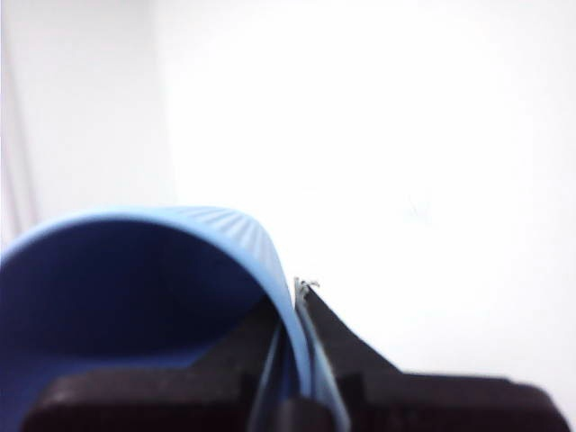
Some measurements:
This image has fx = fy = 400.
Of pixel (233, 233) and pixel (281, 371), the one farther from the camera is pixel (233, 233).
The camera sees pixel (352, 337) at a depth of 9.4 cm.
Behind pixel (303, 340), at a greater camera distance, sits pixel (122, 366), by 5.3 cm.
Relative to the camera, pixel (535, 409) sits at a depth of 5.4 cm.
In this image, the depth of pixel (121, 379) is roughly 5.6 cm.
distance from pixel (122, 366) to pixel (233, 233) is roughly 6.5 cm
